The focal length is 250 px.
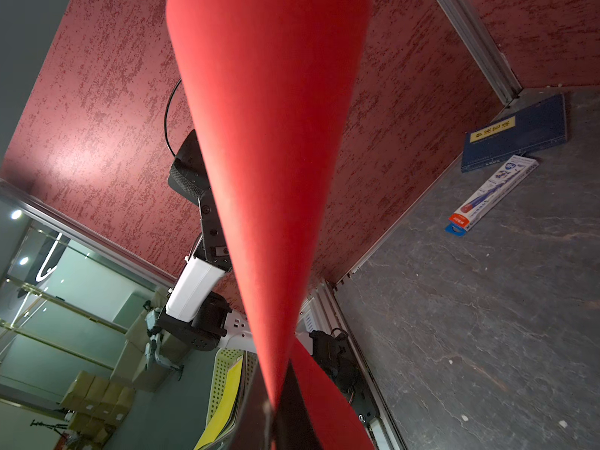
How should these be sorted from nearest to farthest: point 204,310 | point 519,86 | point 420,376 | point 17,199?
point 204,310, point 420,376, point 17,199, point 519,86

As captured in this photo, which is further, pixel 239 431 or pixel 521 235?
pixel 521 235

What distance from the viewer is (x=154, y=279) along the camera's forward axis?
2.395ft

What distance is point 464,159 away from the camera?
708 millimetres

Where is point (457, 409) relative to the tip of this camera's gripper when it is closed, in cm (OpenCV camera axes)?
(27.0, 23.8, 36.3)

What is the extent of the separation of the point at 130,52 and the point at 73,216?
1.426ft

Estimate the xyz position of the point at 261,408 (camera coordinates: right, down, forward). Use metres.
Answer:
(-0.011, 0.045, 0.066)

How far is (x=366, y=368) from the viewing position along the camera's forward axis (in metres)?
0.615

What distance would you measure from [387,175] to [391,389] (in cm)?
52.2

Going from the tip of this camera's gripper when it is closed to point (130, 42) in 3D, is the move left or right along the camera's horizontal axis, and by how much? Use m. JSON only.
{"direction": "left", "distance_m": 0.368}

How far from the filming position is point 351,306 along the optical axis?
0.747 metres

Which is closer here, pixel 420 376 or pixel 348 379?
pixel 420 376

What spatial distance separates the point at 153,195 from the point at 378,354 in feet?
2.254

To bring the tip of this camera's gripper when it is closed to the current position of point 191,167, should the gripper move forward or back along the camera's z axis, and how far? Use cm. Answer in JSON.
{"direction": "forward", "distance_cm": 16.5}

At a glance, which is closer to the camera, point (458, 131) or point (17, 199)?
point (17, 199)

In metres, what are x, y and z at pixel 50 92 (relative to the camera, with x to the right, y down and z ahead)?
(-0.578, -0.285, 0.516)

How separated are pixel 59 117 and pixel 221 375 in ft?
3.043

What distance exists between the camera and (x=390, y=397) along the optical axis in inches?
21.34

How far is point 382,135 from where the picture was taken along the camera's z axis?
739 millimetres

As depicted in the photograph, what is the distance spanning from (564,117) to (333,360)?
0.680m

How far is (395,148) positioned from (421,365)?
1.707 feet

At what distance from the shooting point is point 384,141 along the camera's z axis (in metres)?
0.746

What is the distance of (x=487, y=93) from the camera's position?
75.6 cm

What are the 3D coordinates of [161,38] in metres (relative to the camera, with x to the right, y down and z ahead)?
(-0.313, -0.391, 0.527)

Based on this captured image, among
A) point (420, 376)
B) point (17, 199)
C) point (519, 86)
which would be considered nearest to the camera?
point (420, 376)

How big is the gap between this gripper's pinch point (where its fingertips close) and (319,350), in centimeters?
53.0

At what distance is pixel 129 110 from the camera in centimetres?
56.8
